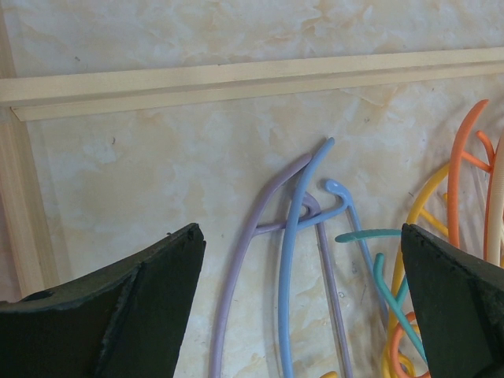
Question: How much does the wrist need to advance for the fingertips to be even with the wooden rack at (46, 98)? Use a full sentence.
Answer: Projected onto the approach axis, the distance from the fingertips to the wooden rack at (46, 98) comes to 8.0 centimetres.

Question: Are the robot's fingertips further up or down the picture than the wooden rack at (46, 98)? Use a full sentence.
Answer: In the picture, the robot's fingertips appear further down.

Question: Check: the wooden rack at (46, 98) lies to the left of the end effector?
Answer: Yes

